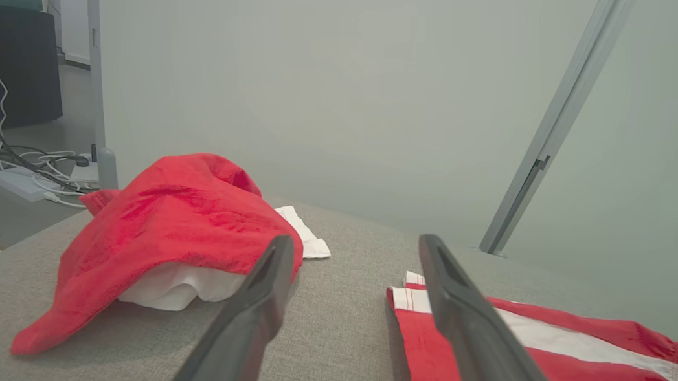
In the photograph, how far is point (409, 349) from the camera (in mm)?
215

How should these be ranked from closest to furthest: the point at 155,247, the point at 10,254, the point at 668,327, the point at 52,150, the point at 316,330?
1. the point at 155,247
2. the point at 316,330
3. the point at 10,254
4. the point at 668,327
5. the point at 52,150

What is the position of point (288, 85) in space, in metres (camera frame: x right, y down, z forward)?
(-0.107, -0.225, 0.703)

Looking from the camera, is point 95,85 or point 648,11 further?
point 95,85

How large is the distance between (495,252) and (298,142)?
0.560 metres

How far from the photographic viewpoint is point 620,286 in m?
0.764

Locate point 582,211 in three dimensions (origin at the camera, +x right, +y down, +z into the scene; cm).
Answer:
(57.8, 5.1, 71.8)

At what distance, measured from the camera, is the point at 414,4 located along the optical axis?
2.011 ft

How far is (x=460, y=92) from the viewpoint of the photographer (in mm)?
658

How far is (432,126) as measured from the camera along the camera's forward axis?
69.1 centimetres

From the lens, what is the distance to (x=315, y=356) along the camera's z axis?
0.778ft

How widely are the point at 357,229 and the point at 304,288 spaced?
16.5 centimetres

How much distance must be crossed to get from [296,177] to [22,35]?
137.5 centimetres

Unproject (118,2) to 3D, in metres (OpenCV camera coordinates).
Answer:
(-0.456, -0.391, 0.686)

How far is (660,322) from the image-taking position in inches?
15.52

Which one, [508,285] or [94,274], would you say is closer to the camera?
[94,274]

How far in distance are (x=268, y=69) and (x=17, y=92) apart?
1.373 meters

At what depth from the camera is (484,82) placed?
64.4 cm

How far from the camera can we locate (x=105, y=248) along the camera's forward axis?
0.709ft

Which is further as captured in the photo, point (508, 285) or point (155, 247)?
point (508, 285)

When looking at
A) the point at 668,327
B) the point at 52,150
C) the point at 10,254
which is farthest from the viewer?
the point at 52,150

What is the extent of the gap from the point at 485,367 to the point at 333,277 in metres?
0.276

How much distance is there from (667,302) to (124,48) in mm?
1468
